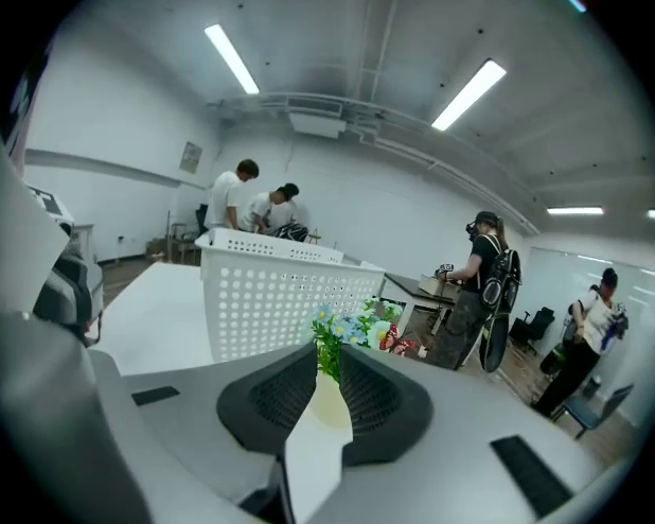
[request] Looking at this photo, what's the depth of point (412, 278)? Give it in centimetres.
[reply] roughly 304 cm
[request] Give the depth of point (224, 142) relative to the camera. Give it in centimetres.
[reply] roughly 273 cm
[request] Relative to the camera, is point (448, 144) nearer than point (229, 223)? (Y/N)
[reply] N
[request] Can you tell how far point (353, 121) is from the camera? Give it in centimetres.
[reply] roughly 208 cm
